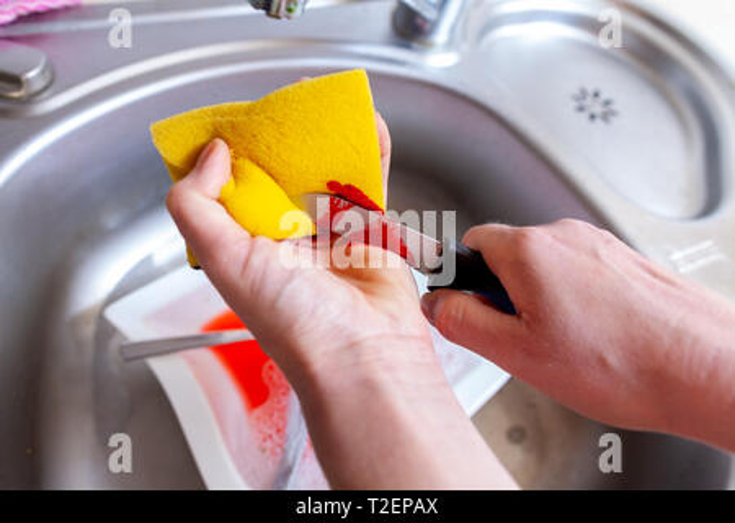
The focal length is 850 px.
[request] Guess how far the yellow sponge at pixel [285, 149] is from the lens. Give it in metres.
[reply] 0.524 m
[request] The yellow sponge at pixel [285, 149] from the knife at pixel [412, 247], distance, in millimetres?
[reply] 99 mm
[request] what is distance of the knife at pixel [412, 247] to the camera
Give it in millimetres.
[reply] 528 mm
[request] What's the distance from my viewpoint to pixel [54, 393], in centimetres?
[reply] 64.0 cm
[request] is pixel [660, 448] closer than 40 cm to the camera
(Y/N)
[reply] N
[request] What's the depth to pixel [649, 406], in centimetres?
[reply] 52.3 cm
